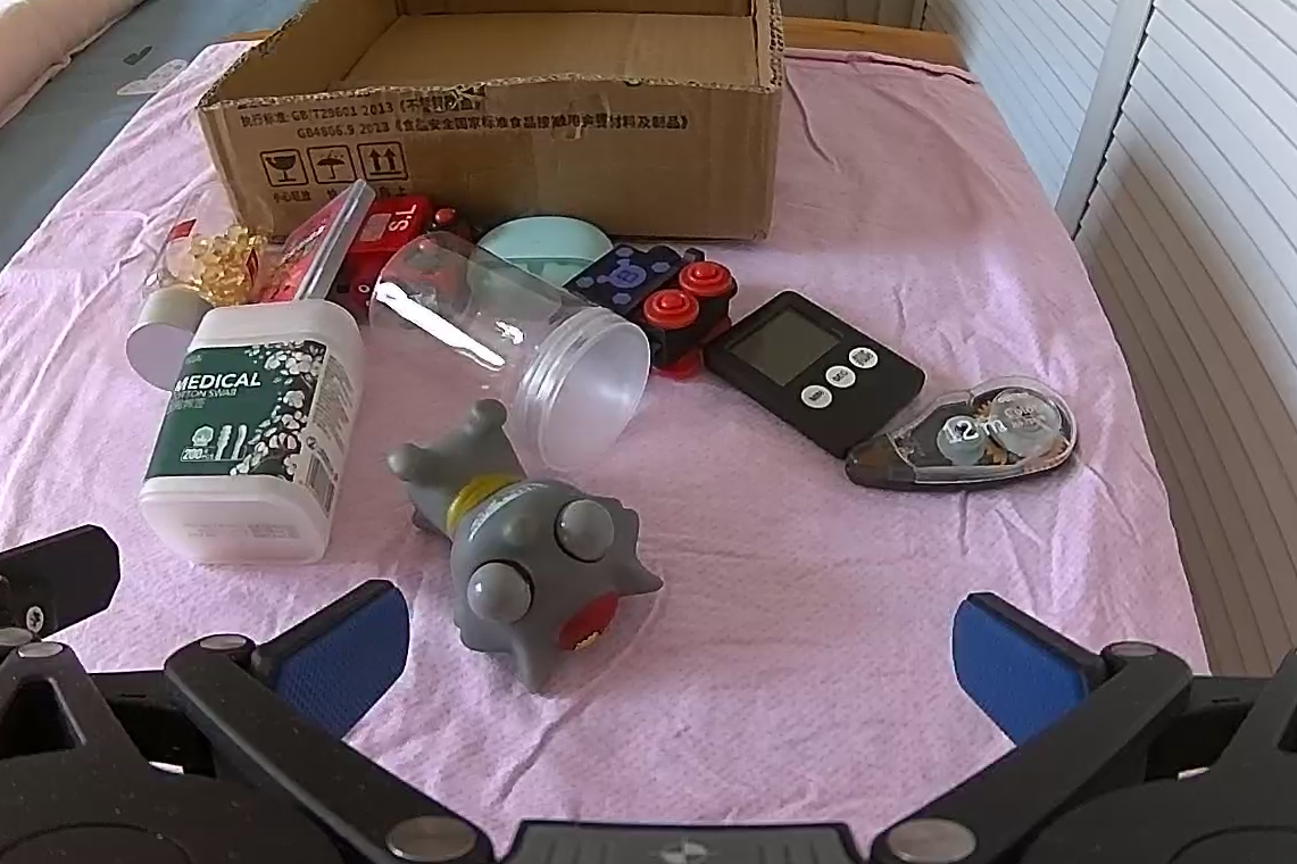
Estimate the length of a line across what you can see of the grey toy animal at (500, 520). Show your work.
Actual size ≈ 7.2 cm
Edge pixels: (434, 443), (597, 634)
Size in the image = √((597 − 434)² + (634 − 443)²) = 251 px
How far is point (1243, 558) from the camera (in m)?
0.465
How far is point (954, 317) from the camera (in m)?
0.339
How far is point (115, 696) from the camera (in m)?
0.072
